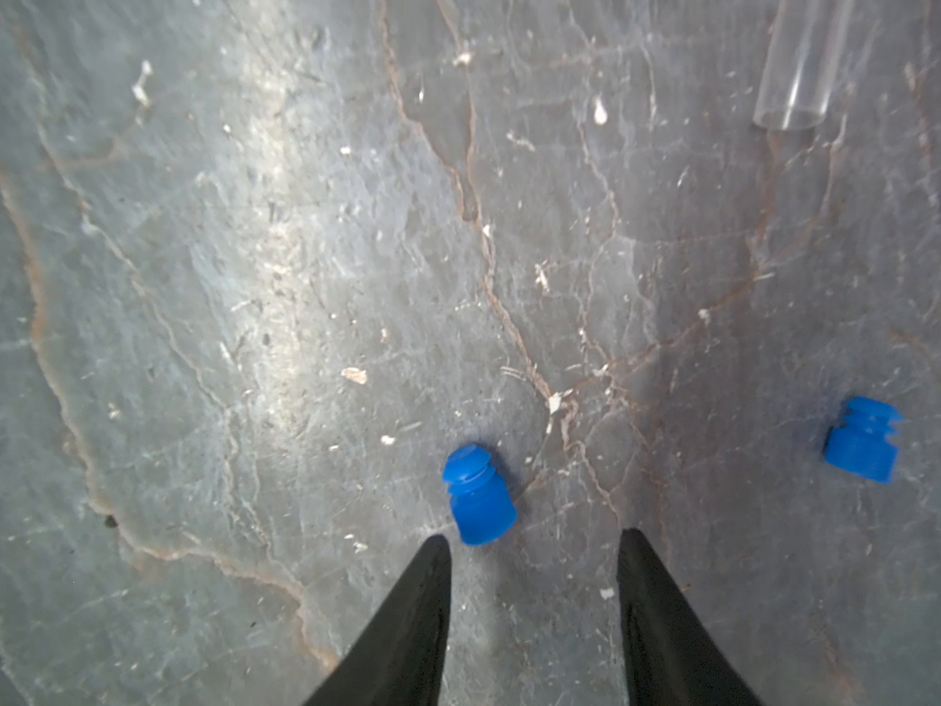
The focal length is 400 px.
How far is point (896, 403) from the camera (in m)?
0.125
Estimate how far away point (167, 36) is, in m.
0.085
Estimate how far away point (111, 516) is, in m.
0.105
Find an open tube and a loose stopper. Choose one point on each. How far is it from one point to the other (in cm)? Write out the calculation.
Open tube: at (792, 79), depth ~ 10.0 cm
Loose stopper: at (480, 495), depth ~ 10.8 cm
Gap in the image plane ~ 12.9 cm
Depth gap = 10.8 - 10.0 = 0.8 cm
Distance = sqrt(gap in the image plane**2 + depth gap**2) = sqrt(12.9**2 + 0.8**2) = 12.9 cm
